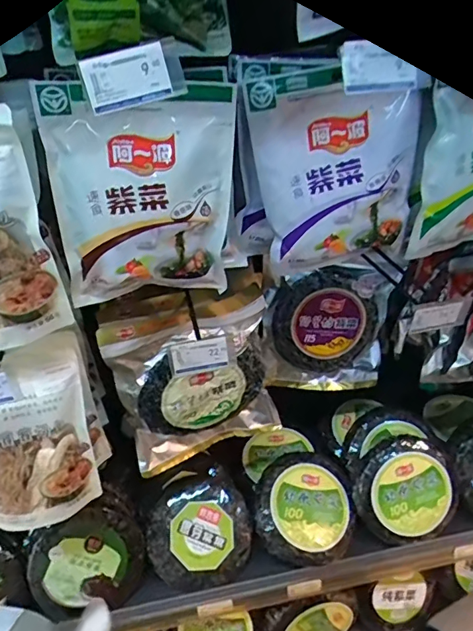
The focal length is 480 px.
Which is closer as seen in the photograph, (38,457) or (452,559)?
(38,457)

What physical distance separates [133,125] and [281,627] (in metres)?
1.067

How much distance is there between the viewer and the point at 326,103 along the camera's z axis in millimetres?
537

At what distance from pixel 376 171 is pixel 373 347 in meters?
0.528

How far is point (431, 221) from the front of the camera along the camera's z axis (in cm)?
64.8

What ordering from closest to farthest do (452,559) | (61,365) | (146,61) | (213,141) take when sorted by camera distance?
(146,61) → (213,141) → (61,365) → (452,559)

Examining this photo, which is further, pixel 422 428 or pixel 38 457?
pixel 422 428

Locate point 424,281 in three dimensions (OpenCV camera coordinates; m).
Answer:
(0.383, -0.069, 0.985)

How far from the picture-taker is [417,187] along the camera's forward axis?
24.29 inches

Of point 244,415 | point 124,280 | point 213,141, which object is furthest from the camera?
point 244,415

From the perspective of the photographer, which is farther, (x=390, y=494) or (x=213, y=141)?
(x=390, y=494)

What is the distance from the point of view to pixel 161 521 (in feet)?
3.160

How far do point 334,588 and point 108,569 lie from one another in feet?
1.584

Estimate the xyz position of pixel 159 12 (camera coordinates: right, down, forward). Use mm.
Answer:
(-71, -281, 448)

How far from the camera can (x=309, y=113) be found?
546mm

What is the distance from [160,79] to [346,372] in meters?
0.770

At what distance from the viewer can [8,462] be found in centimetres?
67.5

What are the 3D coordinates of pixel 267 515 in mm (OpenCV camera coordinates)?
(62, 392, 951)

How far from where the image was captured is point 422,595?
1.159 m

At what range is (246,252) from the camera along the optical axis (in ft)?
2.232

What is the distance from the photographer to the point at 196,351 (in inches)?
22.88

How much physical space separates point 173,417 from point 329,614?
2.136ft

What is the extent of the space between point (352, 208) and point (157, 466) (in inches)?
21.30
